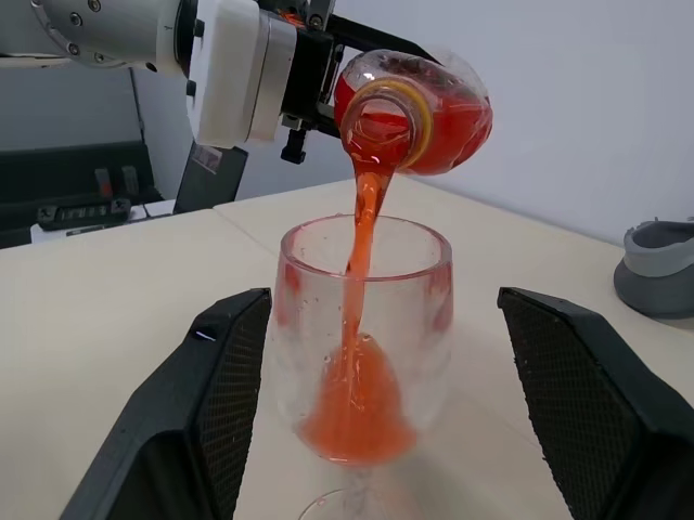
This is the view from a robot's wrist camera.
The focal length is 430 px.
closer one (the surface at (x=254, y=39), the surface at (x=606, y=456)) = the surface at (x=606, y=456)
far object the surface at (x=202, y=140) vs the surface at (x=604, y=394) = the surface at (x=202, y=140)
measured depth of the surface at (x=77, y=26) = 19.2 cm
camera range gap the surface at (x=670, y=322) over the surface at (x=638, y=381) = 35.5 cm
